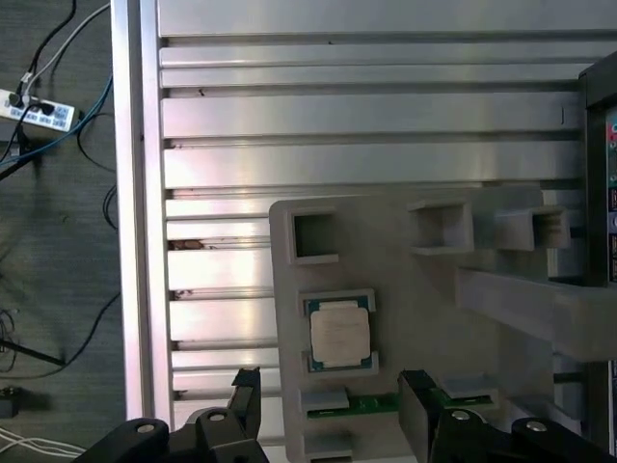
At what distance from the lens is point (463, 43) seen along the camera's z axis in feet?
0.993

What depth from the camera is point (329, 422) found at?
29.6 centimetres

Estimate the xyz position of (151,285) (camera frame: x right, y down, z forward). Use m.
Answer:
(-0.123, 0.039, 0.297)

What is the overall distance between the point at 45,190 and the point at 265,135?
109.2cm

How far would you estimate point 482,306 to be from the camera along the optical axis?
260 mm

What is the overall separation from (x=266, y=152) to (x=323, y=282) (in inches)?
4.33

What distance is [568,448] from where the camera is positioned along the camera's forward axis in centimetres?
9.0

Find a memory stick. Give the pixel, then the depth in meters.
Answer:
(372,403), 0.286 meters

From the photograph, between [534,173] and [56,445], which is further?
[56,445]

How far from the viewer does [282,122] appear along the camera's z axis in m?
0.299

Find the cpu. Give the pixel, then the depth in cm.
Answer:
[340,332], 28.1 cm

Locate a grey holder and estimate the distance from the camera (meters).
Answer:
[414, 308], 0.297 meters

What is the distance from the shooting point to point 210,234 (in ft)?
0.983

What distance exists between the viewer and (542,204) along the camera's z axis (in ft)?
0.987

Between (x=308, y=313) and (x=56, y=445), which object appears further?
(x=56, y=445)

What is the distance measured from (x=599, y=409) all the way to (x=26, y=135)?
1372 millimetres

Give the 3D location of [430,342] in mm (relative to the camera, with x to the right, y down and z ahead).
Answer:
(96, 84, 298)

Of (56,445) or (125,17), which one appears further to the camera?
(56,445)

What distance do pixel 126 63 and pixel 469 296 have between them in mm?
316

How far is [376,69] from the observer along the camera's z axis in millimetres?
301
